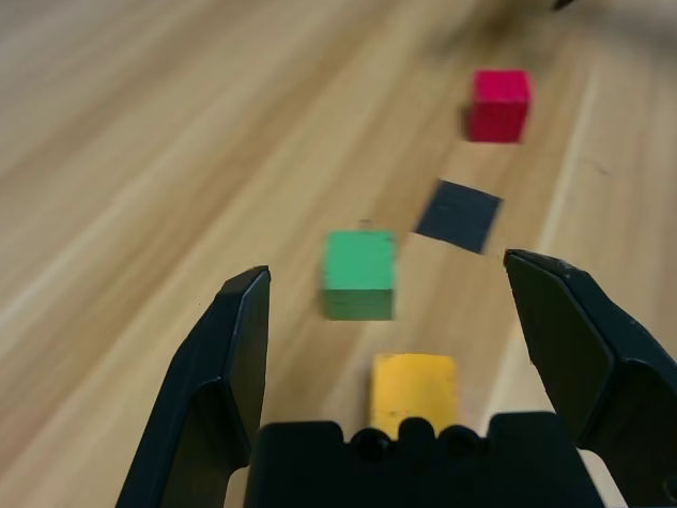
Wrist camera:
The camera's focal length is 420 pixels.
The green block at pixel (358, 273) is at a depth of 236 millimetres.
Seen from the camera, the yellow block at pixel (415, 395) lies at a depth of 196 millimetres.
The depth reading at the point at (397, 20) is 444 millimetres.
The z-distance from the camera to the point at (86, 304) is 276 millimetres.
